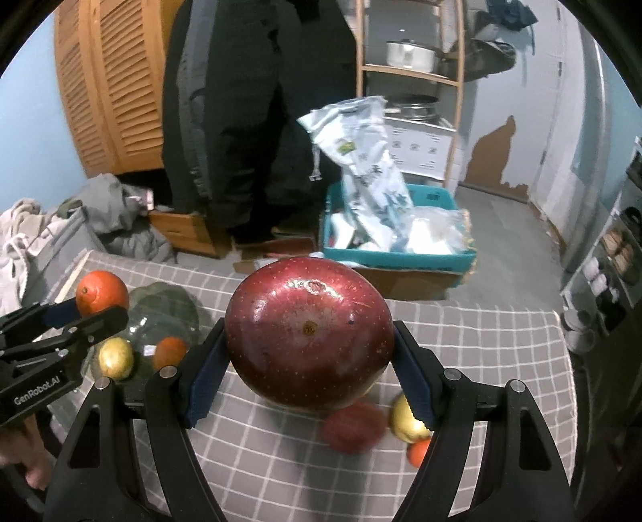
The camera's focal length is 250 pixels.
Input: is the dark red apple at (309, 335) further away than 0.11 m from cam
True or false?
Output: False.
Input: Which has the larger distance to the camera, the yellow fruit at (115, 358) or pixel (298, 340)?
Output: The yellow fruit at (115, 358).
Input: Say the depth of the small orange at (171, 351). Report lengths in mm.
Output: Approx. 289 mm.
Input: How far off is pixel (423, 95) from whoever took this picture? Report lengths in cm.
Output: Approx. 66.0 cm.
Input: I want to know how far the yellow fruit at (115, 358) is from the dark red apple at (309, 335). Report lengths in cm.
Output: Approx. 38.5 cm.
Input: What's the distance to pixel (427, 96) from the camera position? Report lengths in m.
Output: Approx. 0.644 m.
